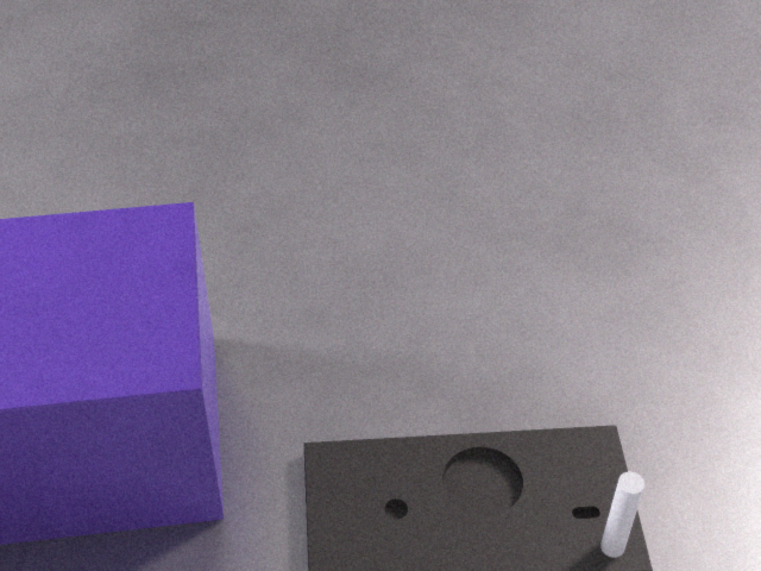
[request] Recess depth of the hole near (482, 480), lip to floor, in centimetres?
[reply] about 0.6 cm
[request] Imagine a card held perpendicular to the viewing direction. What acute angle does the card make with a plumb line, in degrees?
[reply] about 48 deg
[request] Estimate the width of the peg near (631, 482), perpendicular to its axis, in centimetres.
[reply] about 0.9 cm
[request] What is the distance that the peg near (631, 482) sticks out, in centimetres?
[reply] about 4.6 cm
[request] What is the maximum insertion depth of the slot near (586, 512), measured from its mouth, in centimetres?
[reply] about 0.5 cm
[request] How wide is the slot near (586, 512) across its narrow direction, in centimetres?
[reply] about 0.6 cm
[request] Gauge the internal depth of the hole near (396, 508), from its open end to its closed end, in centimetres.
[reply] about 0.5 cm
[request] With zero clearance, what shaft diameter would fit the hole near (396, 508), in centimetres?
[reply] about 1.0 cm
